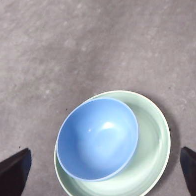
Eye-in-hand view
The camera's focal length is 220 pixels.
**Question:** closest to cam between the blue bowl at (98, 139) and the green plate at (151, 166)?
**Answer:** The green plate

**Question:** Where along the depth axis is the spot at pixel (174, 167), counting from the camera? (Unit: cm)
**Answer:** About 32.9 cm

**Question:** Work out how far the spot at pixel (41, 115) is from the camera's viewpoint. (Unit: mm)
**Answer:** About 485 mm

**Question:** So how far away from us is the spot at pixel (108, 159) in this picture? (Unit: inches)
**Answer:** About 14.6 in

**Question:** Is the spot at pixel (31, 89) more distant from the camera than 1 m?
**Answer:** No

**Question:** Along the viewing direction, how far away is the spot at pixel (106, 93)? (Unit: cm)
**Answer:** About 41.8 cm

